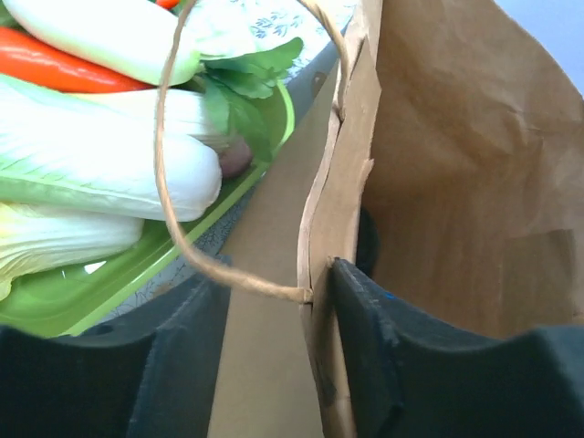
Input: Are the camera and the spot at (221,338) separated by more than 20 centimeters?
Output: no
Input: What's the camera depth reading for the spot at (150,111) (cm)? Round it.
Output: 28 centimeters
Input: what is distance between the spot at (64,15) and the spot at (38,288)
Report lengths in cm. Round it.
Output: 23 centimeters
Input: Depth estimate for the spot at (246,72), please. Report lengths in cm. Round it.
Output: 30 centimeters
